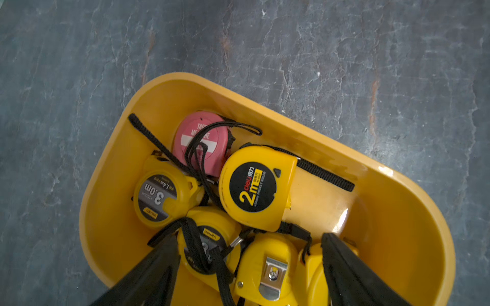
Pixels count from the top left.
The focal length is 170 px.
Identify whether the pink tape measure at [218, 139] is left or right of the gripper in the image.
left
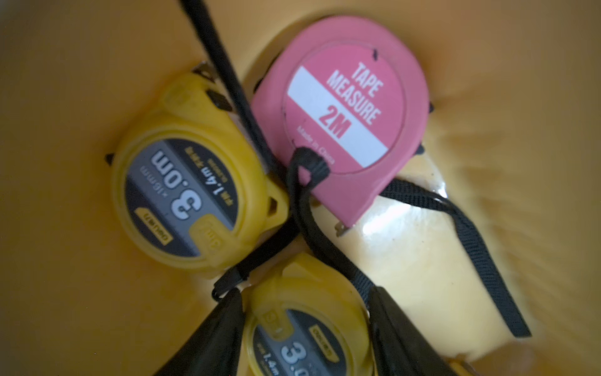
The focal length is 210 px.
Identify whether the yellow ribbed rubber-cased tape measure at [197, 199] is left or right of the gripper in the image.
left
